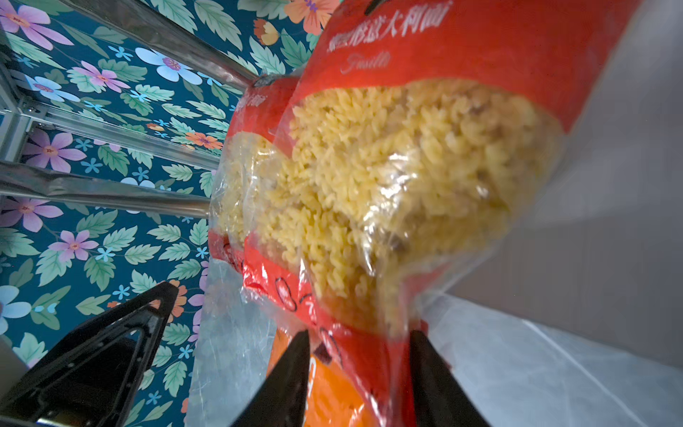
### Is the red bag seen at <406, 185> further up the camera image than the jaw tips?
Yes.

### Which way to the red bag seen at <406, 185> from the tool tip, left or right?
Right.

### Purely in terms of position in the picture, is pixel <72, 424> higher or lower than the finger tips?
Lower.

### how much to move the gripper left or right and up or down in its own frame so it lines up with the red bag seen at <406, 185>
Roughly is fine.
21 millimetres to the right, 53 millimetres up.

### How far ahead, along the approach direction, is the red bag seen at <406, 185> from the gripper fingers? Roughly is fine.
Approximately 27 millimetres.

